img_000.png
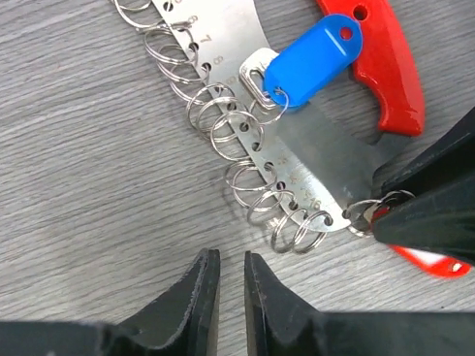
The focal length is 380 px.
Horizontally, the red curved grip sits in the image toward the right.
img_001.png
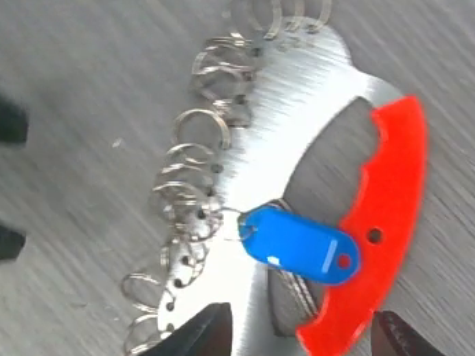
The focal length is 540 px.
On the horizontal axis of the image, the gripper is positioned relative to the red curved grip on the left.
